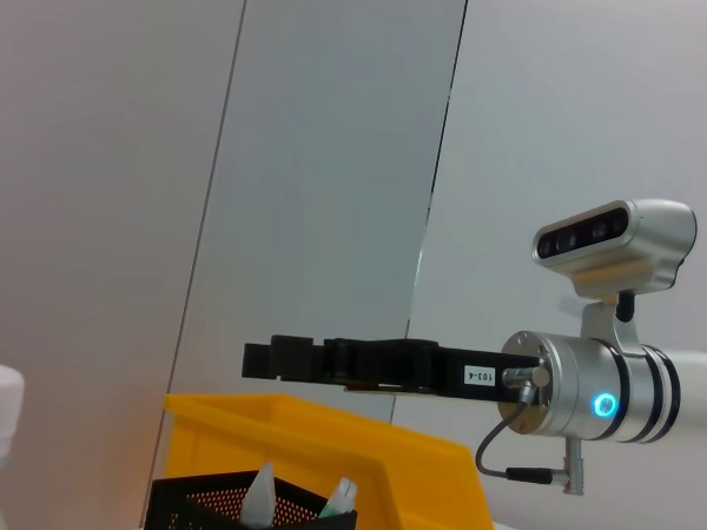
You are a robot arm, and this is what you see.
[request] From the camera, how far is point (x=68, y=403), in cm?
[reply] Approximately 51.9 cm.
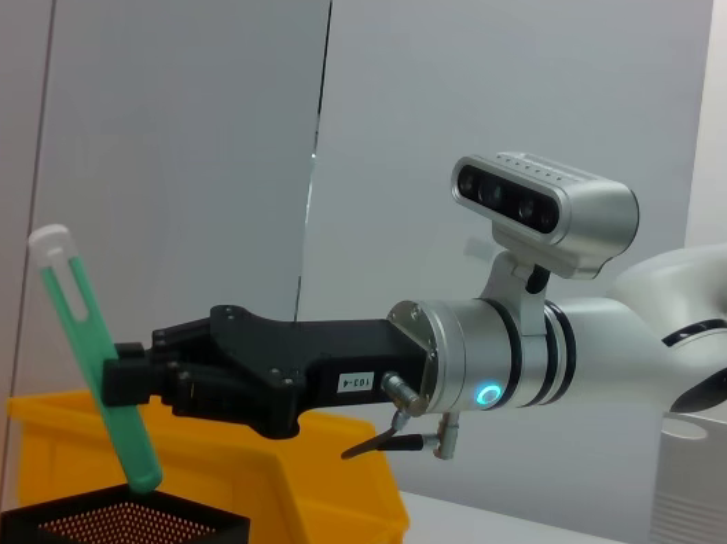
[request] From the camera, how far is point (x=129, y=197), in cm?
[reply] Approximately 66.7 cm.
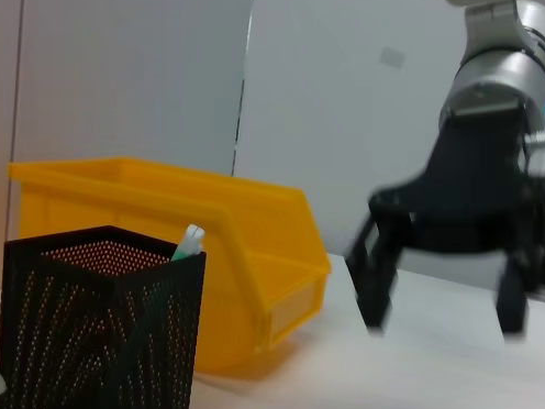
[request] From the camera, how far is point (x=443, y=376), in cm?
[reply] Approximately 52.5 cm.
